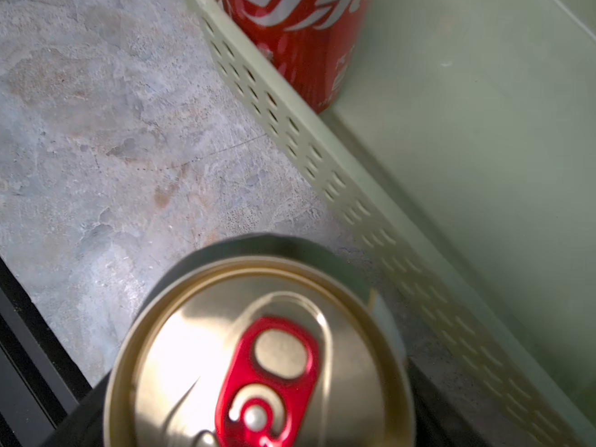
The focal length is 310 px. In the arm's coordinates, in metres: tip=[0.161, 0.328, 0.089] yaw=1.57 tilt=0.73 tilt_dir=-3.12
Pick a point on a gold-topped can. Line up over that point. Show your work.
Gold-topped can: pixel (259, 410)
Where the gripper would land: (259, 409)
Error right in the image ≈ 0.000 m
Error up in the image ≈ 0.008 m
Image right, in the arm's axes = (cos(yaw), sin(yaw)) = (cos(1.57), sin(1.57)) = (0.001, 1.000)
Image up, in the arm's axes = (-sin(yaw), cos(yaw)) = (-1.000, 0.001)
Move = error right · image right + error up · image up = 0.000 · (0.001, 1.000) + 0.008 · (-1.000, 0.001) = (-0.008, 0.000) m
Target = tip + move = (0.161, 0.328) + (-0.008, 0.000) = (0.153, 0.328) m
Length of the move = √((-0.008)² + 0.000²) = 0.008 m
Lined up before the move (within 0.02 m)? 0.008 < 0.02, so yes
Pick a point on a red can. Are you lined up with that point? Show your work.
Red can: pixel (298, 8)
Where the gripper would land: (259, 409)
Error right in the image ≈ 0.013 m
Error up in the image ≈ 0.129 m
Image right, in the arm's axes = (cos(yaw), sin(yaw)) = (cos(1.57), sin(1.57)) = (0.001, 1.000)
Image up, in the arm's axes = (-sin(yaw), cos(yaw)) = (-1.000, 0.001)
Move = error right · image right + error up · image up = 0.013 · (0.001, 1.000) + 0.129 · (-1.000, 0.001) = (-0.129, 0.013) m
Target = tip + move = (0.161, 0.328) + (-0.129, 0.013) = (0.032, 0.341) m
Length of the move = √((-0.129)² + 0.013²) = 0.130 m
Lined up (within 0.02 m)? 0.130 ≥ 0.02, so no
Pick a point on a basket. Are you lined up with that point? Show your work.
Basket: pixel (494, 150)
Where the gripper would land: (259, 409)
Error right in the image ≈ 0.141 m
Error up in the image ≈ 0.121 m
Image right, in the arm's axes = (cos(yaw), sin(yaw)) = (cos(1.57), sin(1.57)) = (0.001, 1.000)
Image up, in the arm's axes = (-sin(yaw), cos(yaw)) = (-1.000, 0.001)
Move = error right · image right + error up · image up = 0.141 · (0.001, 1.000) + 0.121 · (-1.000, 0.001) = (-0.121, 0.141) m
Target = tip + move = (0.161, 0.328) + (-0.121, 0.141) = (0.040, 0.469) m
Length of the move = √((-0.121)² + 0.141²) = 0.186 m
Lined up (within 0.02 m)? 0.186 ≥ 0.02, so no
